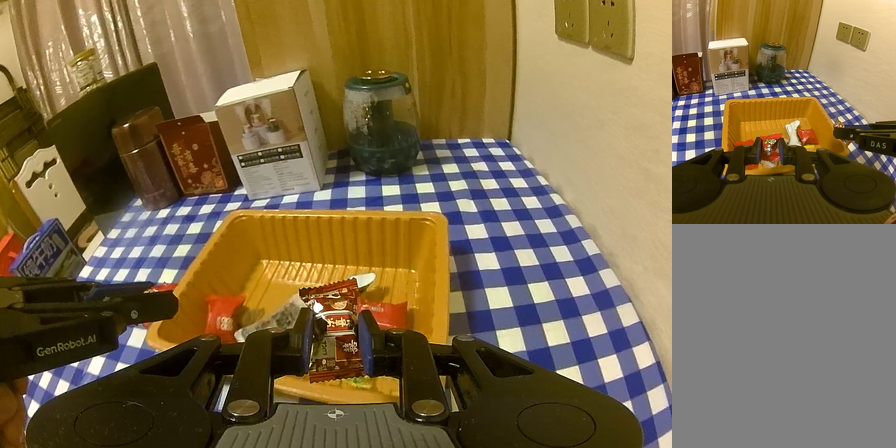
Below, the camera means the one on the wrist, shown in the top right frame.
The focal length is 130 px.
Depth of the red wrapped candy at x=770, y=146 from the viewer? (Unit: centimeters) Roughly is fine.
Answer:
14
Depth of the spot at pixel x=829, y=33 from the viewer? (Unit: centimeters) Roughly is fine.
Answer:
52
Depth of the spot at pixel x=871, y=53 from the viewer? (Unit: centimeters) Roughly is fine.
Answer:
38
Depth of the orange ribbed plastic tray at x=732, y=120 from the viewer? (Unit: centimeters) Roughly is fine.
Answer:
30
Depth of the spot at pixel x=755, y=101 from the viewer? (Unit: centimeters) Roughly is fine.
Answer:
34
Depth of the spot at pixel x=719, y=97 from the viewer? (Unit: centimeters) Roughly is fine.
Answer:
41
